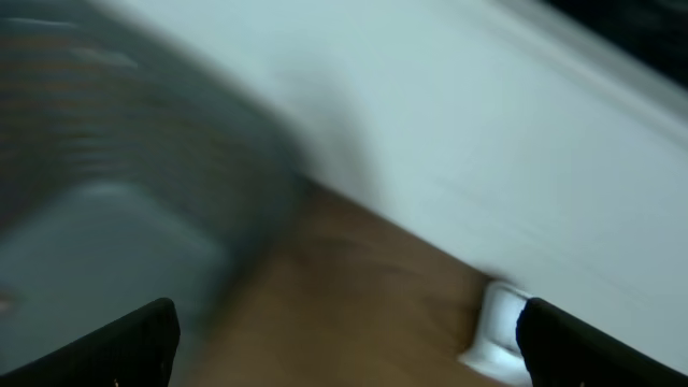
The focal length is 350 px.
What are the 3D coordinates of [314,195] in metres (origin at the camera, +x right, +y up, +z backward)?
(-0.057, -0.001, -0.590)

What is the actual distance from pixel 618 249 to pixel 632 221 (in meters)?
0.056

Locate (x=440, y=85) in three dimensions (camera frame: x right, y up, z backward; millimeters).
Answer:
(100, 119, -380)

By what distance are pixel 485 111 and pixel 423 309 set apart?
1.069ft

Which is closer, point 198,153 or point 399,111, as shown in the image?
point 399,111

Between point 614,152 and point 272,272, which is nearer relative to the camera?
point 614,152

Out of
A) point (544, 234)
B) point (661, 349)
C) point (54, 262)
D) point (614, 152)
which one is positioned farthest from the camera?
point (661, 349)

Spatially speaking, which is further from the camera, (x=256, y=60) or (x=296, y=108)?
(x=296, y=108)

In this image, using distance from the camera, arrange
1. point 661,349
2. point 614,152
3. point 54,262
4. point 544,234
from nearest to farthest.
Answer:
point 614,152 < point 54,262 < point 544,234 < point 661,349

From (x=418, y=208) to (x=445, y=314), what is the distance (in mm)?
182

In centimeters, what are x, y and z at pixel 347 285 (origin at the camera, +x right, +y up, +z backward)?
(-0.1, -13.8, -53.2)

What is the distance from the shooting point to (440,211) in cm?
52.8

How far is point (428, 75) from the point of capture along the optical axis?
1.237 ft

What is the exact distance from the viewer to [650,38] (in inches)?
12.01

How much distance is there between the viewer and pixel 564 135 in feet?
1.217

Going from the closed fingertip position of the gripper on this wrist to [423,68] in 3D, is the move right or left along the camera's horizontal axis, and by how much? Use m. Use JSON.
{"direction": "right", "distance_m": 0.081}

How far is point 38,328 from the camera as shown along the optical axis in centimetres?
38.2

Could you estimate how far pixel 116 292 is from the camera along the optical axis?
1.395 feet

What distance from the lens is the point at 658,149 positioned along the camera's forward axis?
1.147 feet

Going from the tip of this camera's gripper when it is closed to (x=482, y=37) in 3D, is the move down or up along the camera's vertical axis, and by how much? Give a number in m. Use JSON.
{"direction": "up", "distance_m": 0.184}

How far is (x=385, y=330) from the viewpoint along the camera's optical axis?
1.697ft

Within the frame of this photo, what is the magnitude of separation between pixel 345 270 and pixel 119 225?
320 millimetres

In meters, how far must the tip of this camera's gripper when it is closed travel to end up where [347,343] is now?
0.432

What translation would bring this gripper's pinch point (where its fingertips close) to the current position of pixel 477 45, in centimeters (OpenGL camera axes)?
(12.7, 17.9, -24.2)

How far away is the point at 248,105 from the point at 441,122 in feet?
0.901

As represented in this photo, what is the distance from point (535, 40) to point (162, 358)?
379 mm

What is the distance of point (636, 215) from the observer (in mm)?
409
